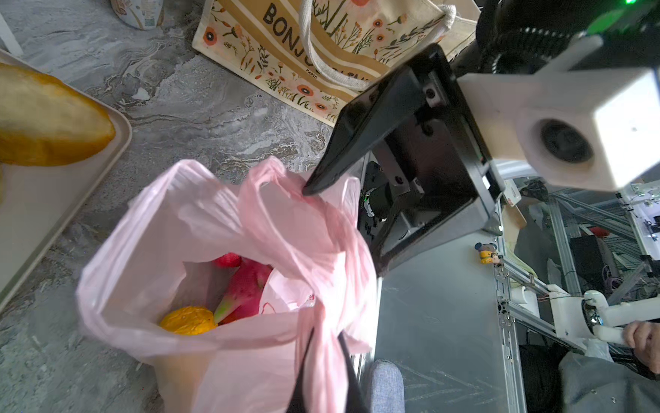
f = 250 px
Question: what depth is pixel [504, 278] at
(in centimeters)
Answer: 75.0 cm

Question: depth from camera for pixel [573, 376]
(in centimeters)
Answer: 76.9 cm

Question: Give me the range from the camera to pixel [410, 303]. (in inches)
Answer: 20.7 in

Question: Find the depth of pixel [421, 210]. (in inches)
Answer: 6.6 in

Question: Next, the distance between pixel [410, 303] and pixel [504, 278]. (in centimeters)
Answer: 41.6 cm

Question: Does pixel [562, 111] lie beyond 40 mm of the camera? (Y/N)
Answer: Y

